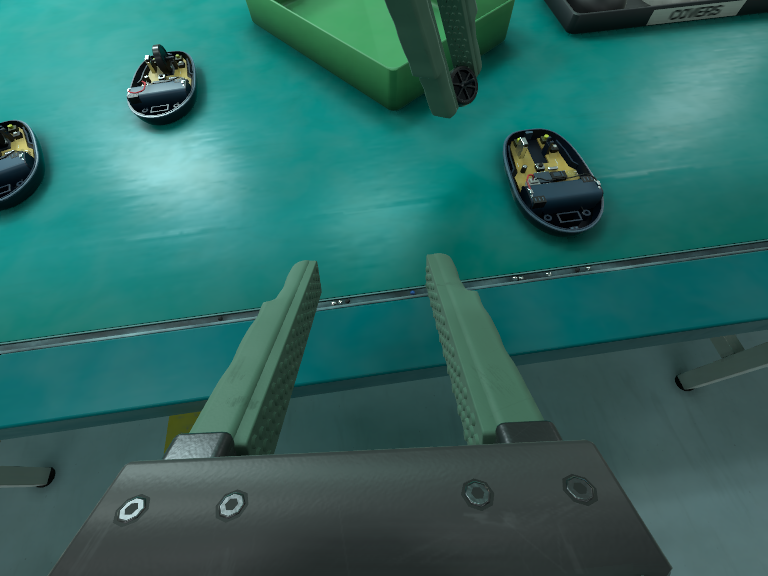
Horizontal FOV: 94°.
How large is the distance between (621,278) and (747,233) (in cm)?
10.5

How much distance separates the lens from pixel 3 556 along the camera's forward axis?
0.844 metres

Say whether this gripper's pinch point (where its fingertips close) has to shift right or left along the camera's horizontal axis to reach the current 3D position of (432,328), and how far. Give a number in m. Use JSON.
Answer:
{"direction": "right", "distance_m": 0.036}

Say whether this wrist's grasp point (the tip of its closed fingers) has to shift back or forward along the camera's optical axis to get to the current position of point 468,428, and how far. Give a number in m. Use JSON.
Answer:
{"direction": "back", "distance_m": 0.079}

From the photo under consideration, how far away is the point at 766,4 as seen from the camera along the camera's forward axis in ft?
1.238

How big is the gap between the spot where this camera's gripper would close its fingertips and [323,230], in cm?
11.4

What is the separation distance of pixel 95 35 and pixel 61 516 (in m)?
1.080

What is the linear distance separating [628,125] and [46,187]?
50.1 cm

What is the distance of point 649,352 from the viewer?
1022 mm

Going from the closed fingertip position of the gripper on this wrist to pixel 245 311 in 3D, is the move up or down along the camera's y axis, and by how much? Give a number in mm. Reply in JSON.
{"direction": "down", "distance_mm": 23}

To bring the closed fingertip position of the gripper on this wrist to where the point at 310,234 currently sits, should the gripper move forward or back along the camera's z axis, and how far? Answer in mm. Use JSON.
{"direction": "forward", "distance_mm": 98}

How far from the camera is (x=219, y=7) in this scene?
435 mm

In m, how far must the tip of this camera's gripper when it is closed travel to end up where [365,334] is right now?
0.070

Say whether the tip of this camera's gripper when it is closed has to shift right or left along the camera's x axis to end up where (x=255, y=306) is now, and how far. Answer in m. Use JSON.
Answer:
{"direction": "left", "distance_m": 0.081}

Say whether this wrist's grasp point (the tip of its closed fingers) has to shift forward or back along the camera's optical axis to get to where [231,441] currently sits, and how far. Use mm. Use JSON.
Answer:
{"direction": "back", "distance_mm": 93}

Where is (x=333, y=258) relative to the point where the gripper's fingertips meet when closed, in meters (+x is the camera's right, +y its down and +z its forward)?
(-0.031, -0.014, 0.088)

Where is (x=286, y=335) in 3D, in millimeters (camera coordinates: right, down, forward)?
(-31, 15, 111)

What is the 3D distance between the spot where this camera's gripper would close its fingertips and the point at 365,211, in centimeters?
12.0

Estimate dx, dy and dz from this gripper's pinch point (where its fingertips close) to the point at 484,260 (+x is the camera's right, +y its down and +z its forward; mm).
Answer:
(76, -12, 82)

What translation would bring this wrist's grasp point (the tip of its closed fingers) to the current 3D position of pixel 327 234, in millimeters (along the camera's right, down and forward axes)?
(-37, -33, 98)
